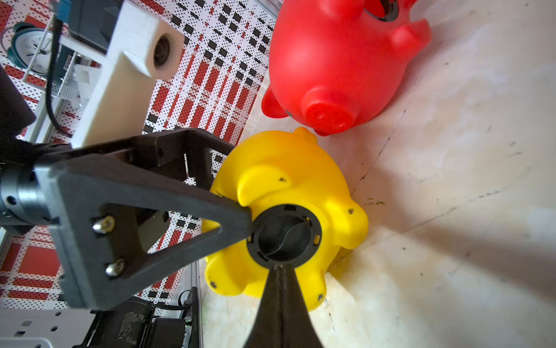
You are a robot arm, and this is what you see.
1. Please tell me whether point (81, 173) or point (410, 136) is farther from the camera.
Farther: point (410, 136)
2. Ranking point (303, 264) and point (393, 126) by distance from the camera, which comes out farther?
That's point (393, 126).
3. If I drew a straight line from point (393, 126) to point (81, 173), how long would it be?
They're about 7.1 inches apart.
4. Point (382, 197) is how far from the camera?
5.3 inches from the camera.
